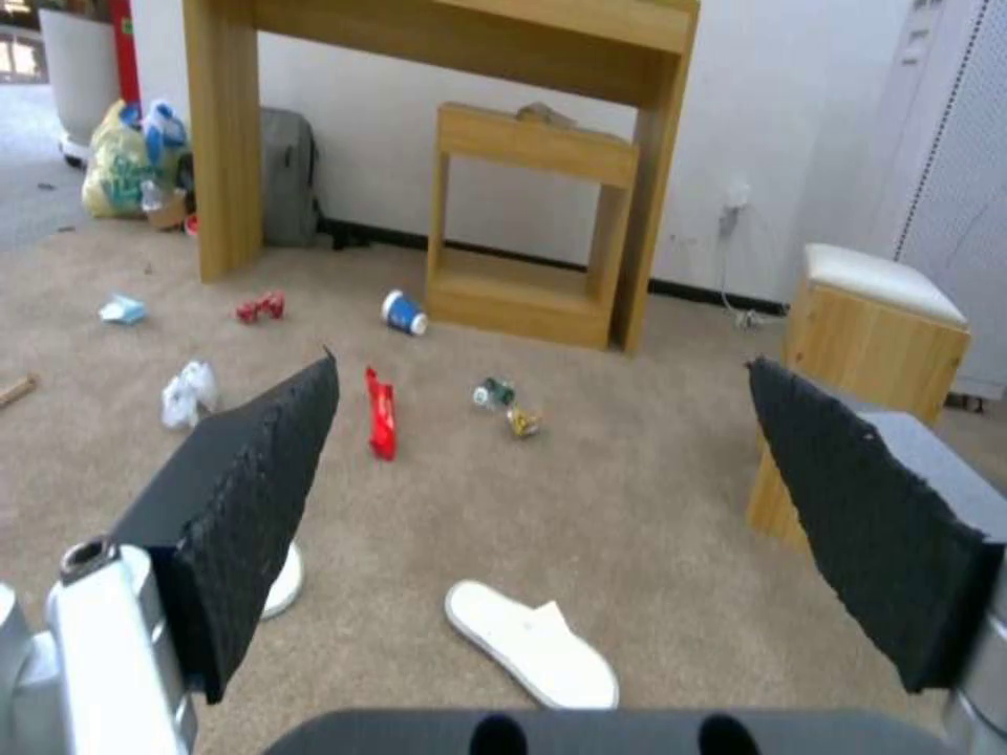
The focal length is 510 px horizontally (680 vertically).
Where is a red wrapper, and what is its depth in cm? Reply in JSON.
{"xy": [382, 412], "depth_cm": 108.4}
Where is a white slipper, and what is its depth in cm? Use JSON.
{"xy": [530, 644], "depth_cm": 70.1}
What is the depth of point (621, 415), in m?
1.30
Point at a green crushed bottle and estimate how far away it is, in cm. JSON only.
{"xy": [492, 392], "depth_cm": 123.1}
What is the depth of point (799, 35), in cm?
189.6
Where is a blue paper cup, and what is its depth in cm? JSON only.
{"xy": [404, 313], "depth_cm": 144.7}
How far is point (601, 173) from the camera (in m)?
1.46
